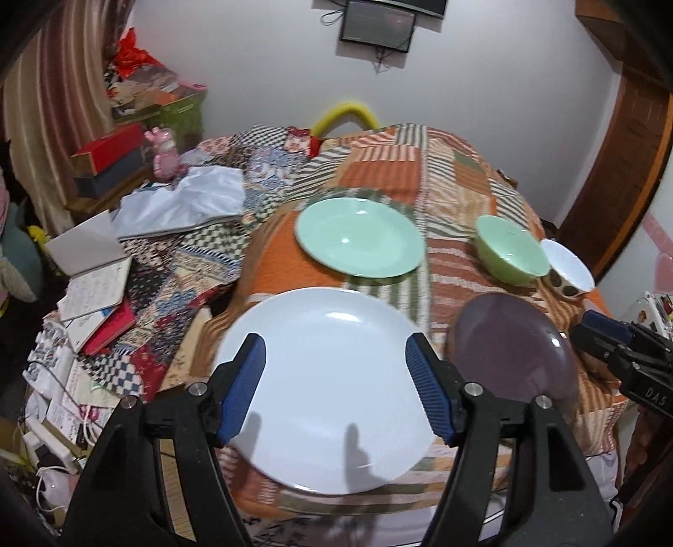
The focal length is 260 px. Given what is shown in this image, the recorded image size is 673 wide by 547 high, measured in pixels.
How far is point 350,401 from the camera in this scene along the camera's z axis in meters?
0.195

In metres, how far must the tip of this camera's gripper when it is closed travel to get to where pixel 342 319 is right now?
0.123

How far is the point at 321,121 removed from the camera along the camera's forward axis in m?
1.404

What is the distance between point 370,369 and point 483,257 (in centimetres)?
23.8

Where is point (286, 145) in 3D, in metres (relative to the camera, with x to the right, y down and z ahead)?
(-0.199, -0.496, 0.921)

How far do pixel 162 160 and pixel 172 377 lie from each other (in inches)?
30.09

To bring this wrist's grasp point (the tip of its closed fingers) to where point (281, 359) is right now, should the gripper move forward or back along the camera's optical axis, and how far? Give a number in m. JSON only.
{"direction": "forward", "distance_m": 0.081}

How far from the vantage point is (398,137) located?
69.3 centimetres

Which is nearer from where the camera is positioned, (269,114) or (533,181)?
(269,114)

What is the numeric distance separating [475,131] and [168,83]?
2.055m

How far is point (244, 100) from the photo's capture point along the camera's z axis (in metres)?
1.303

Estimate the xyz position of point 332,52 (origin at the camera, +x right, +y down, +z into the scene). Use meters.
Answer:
(-0.027, -1.272, 1.098)

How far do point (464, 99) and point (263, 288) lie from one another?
1.732 meters

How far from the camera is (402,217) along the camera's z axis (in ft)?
1.308

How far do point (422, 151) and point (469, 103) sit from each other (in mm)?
1159

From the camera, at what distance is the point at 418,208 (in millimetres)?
475

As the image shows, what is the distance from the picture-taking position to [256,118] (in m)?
1.403

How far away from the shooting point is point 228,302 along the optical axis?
412 mm

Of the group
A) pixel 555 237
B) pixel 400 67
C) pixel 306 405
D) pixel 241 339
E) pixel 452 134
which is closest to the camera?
pixel 306 405

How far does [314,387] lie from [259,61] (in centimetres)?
170.7

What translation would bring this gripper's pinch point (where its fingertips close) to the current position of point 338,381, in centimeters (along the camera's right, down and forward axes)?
(0.2, 5.9, 7.7)

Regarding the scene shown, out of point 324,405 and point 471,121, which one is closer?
point 324,405

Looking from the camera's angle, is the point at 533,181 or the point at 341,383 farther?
the point at 533,181

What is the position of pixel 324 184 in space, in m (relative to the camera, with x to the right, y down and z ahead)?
(-0.027, -0.184, 0.526)

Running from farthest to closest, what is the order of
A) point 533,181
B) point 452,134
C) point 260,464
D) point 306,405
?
point 533,181
point 452,134
point 306,405
point 260,464

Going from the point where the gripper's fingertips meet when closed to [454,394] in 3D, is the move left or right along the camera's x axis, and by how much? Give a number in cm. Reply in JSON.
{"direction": "right", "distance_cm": 3.8}

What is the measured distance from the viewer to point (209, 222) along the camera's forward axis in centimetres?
54.3
